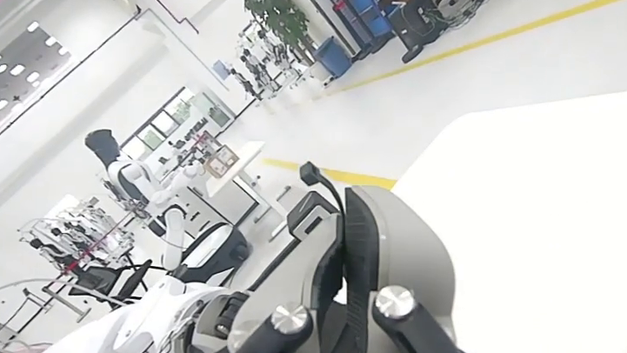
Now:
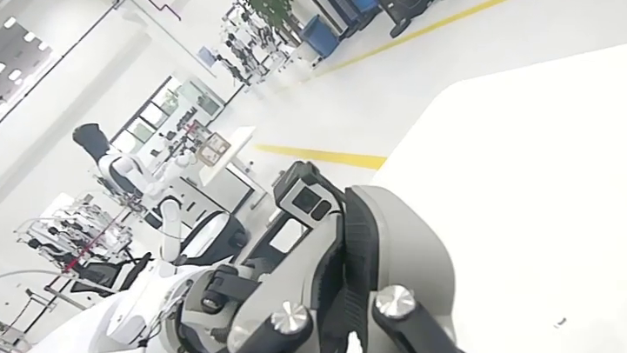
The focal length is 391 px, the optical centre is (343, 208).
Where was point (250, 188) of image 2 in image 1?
[254, 201]
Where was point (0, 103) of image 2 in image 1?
[16, 103]
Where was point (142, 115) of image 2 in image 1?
[153, 122]
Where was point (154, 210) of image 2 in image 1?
[158, 218]
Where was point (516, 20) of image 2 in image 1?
[527, 53]
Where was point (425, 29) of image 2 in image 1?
[437, 56]
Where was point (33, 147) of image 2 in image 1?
[44, 148]
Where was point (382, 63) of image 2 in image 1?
[392, 87]
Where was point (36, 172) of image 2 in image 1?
[45, 173]
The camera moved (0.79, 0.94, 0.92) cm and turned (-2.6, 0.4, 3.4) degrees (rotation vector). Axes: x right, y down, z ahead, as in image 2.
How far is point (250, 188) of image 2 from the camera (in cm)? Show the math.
In image 1: (254, 201)
Lens distortion: small
Without the rotation = (254, 201) rotated by (2.6, -0.4, -3.4) degrees = (250, 189)
Parallax in y = 189 - 188 = 1 px, too small to triangulate
Estimated depth: about 358.3 cm
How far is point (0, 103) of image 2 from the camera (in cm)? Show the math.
In image 1: (16, 103)
Lens distortion: small
Without the rotation = (16, 103) rotated by (2.6, -0.4, -3.4) degrees = (1, 103)
Parallax in x = 1 - 0 = 1 px, too small to triangulate
Estimated depth: about 546.0 cm
